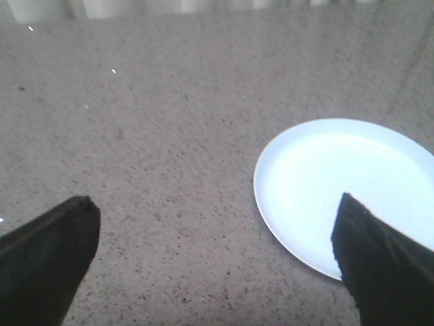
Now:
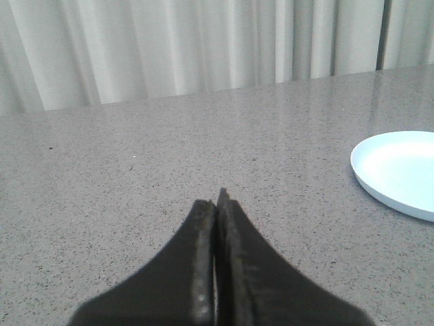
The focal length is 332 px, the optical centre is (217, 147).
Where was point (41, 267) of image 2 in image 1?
hidden
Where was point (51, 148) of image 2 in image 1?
[22, 88]
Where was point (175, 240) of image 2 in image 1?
on the gripper
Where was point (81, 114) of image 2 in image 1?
[61, 33]
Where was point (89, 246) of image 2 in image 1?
hidden
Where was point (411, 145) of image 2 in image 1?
out of view
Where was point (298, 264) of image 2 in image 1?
out of view
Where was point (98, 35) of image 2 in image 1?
out of view
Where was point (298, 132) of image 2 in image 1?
[335, 96]
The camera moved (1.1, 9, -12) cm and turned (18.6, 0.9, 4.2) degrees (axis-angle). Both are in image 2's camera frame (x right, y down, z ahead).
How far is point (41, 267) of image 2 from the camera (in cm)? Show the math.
In image 1: hidden, so can't triangulate
Depth ≈ 33.5 cm
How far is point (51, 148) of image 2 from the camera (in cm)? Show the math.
In image 1: (22, 88)
Lens distortion: small
With the camera's turn undone = (22, 88) rotated by (-18.6, -0.9, -4.2) degrees = (15, 212)
Disparity in y = 212 - 148 = 64 px
Pixels from centre = 212 - 147 = 65 px
Depth = (focal length · move down - pixels from centre · move ahead) / disparity = (332 · 9 - 65 · (-12)) / 64 = (2988 - (-780)) / 64 = 3768 / 64 = 58.9 cm
